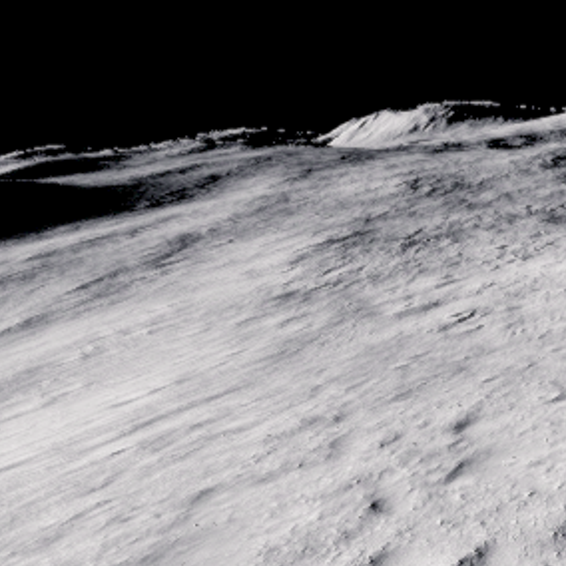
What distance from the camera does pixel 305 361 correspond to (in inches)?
765

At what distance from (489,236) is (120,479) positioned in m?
37.4

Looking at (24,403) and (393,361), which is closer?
(393,361)

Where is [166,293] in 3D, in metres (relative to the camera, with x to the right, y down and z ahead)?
(-7.64, 0.40, 48.24)

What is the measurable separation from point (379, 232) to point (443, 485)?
4812 cm

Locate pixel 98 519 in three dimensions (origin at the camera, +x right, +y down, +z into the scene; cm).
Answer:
(-256, 339, 1112)

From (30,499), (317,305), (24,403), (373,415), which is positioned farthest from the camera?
(317,305)

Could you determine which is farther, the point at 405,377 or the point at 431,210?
the point at 431,210

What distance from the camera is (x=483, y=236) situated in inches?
1794

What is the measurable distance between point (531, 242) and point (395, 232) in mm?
16360

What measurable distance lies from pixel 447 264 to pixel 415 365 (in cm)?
2224

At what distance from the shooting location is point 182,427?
50.5 feet

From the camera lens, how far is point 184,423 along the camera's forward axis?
51.6 ft

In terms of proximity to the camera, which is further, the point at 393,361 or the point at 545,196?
the point at 545,196

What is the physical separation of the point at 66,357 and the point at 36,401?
30.8 feet

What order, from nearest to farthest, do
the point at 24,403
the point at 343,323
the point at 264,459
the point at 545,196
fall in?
the point at 264,459
the point at 343,323
the point at 24,403
the point at 545,196

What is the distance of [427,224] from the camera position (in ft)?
182

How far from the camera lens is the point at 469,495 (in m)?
8.17

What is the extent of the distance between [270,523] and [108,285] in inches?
1945

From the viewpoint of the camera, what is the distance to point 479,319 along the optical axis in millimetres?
19393

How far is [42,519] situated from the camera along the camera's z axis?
39.4 ft

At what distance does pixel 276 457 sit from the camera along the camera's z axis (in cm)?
1157

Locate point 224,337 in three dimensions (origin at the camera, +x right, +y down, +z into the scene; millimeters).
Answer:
(-2194, 2122, 29036)
